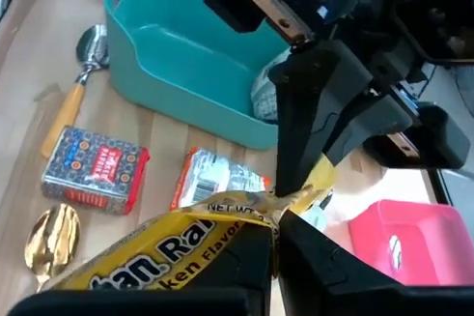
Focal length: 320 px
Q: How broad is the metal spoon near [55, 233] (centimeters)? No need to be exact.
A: about 4 cm
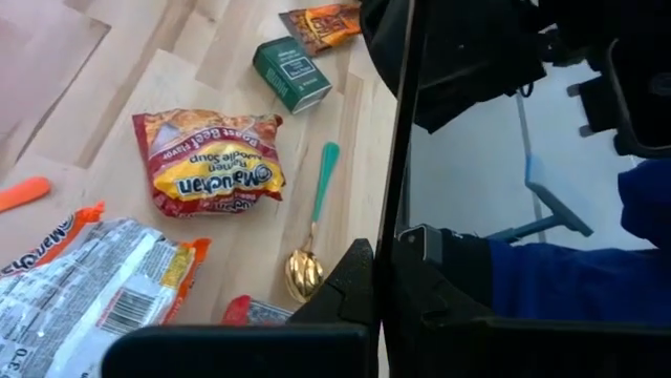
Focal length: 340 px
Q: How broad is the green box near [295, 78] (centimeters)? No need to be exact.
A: about 6 cm
